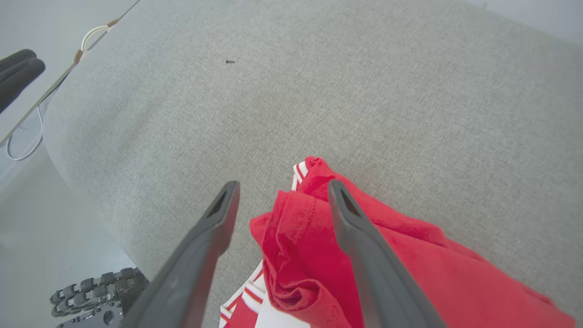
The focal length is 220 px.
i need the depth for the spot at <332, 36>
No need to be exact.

Roughly 24 cm from the viewpoint.

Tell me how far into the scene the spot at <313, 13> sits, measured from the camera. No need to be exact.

26 cm from the camera.

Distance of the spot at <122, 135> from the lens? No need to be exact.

Depth: 27 cm.

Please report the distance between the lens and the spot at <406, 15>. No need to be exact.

About 25 cm from the camera.

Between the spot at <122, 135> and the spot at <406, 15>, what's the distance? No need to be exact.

About 36 cm apart.

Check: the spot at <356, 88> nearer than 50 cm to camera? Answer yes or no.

Yes.

